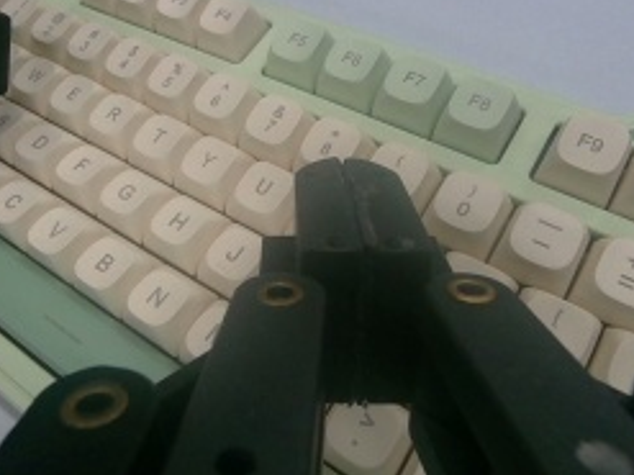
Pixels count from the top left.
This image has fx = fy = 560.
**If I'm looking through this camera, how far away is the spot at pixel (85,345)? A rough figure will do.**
0.13 metres

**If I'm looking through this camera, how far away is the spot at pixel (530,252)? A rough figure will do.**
0.13 metres

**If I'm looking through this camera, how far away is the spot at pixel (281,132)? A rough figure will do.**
0.15 metres

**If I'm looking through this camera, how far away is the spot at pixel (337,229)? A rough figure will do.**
0.08 metres

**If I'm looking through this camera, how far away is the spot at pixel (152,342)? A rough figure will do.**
0.13 metres

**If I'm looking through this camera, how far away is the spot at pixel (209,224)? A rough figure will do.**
0.14 metres

